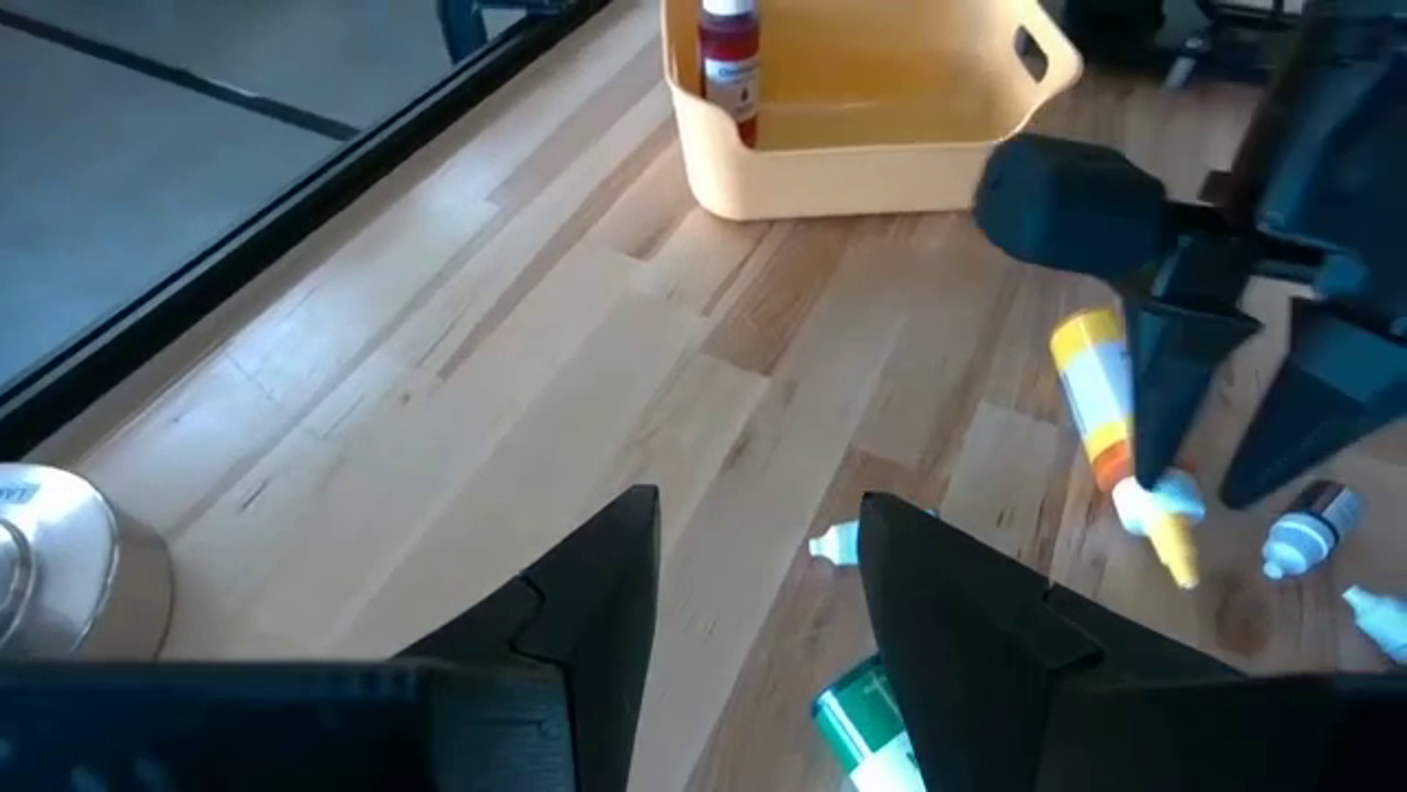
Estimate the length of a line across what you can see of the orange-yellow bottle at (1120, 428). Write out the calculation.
Real span ≈ 12.1 cm
Edges: (1069, 317), (1194, 586)
Apparent span = √((1194 - 1069)² + (586 - 317)²) = 297 px
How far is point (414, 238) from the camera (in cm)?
39.2
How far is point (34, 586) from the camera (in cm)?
23.5
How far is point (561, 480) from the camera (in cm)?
29.5
